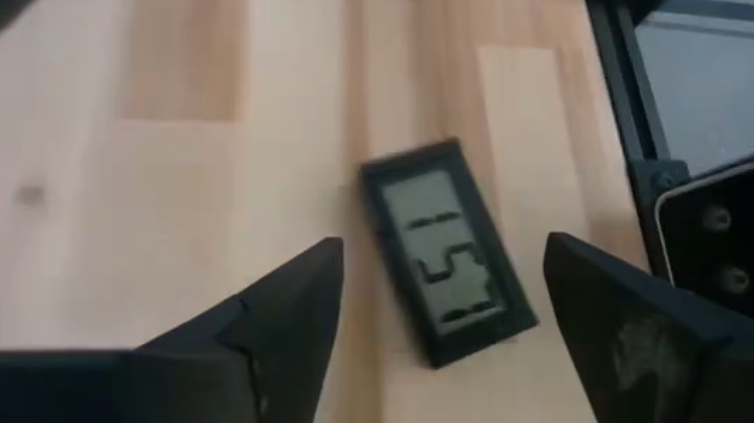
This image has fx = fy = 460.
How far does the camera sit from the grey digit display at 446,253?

0.14 metres

